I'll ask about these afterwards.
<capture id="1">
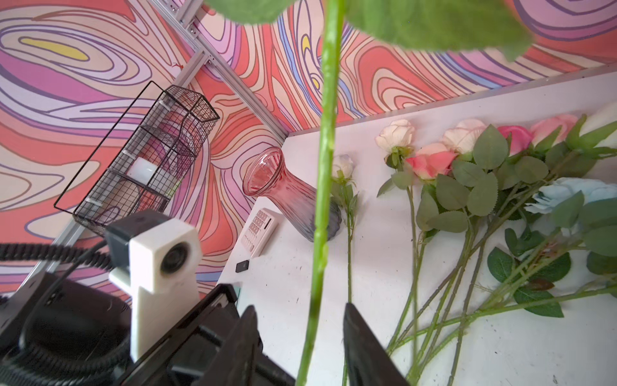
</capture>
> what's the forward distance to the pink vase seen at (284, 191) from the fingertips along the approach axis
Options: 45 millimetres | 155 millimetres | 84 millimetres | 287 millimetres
287 millimetres
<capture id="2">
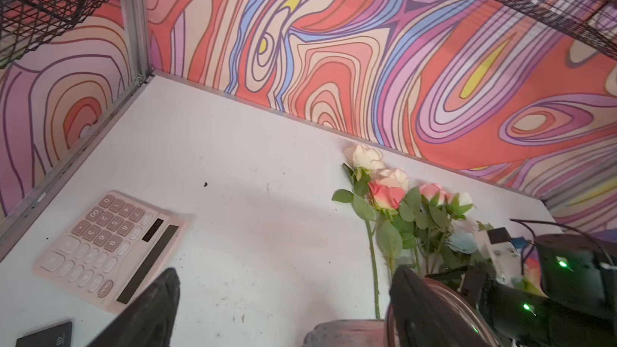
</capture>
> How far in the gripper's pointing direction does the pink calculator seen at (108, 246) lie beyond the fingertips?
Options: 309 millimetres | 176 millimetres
176 millimetres
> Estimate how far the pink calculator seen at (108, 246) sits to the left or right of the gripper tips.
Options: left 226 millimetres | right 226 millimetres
left 226 millimetres
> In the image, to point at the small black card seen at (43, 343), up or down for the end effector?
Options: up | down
down
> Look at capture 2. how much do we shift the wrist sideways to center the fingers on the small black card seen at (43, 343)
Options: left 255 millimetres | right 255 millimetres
left 255 millimetres
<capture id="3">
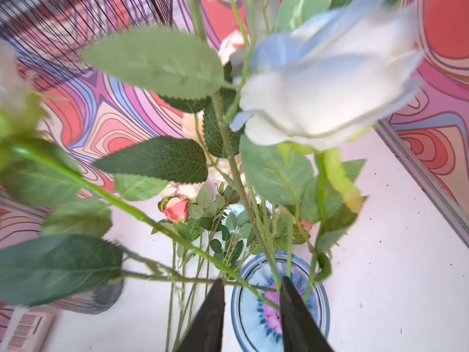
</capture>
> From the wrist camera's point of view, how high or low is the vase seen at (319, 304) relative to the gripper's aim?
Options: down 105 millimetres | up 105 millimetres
down 105 millimetres
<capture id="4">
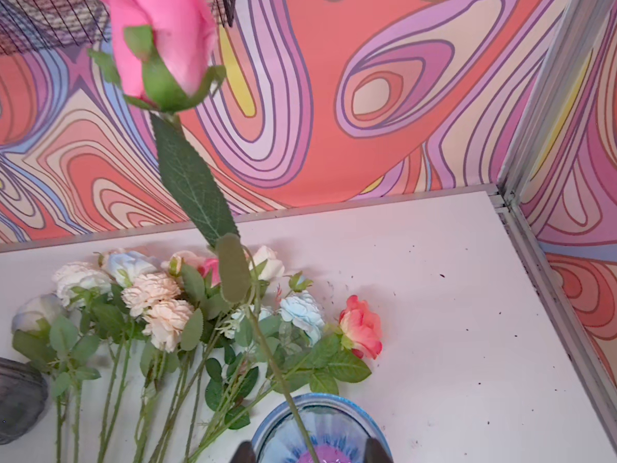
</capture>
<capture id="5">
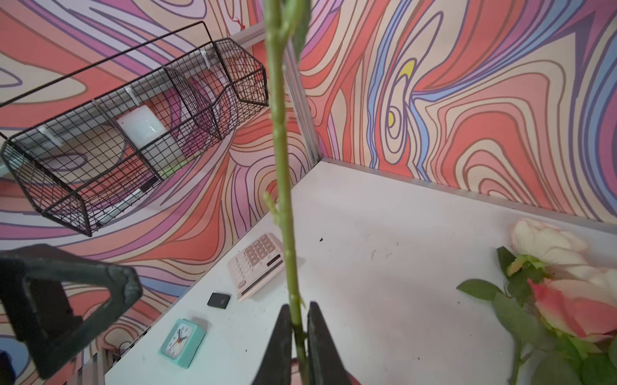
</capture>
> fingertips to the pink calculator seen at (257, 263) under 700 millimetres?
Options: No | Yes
Yes
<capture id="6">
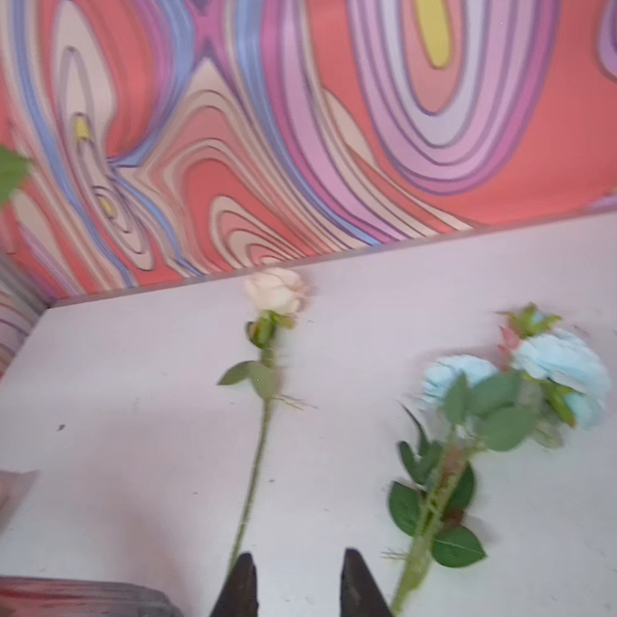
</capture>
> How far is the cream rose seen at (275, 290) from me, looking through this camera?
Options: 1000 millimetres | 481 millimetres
481 millimetres
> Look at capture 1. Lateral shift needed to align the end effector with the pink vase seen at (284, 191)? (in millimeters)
Left 18 millimetres.
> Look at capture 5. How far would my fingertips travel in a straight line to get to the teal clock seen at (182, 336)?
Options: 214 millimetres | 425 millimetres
425 millimetres
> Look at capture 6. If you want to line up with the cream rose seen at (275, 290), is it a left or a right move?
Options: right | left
left
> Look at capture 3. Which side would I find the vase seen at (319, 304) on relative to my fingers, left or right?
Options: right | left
right
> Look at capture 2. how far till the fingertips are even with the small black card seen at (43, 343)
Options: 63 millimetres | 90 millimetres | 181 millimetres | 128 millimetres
90 millimetres
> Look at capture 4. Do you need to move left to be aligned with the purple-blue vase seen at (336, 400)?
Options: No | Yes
No
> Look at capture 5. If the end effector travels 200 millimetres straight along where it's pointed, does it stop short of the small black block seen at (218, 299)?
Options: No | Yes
Yes
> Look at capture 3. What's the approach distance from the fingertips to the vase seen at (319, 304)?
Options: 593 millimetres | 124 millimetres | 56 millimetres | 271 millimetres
56 millimetres
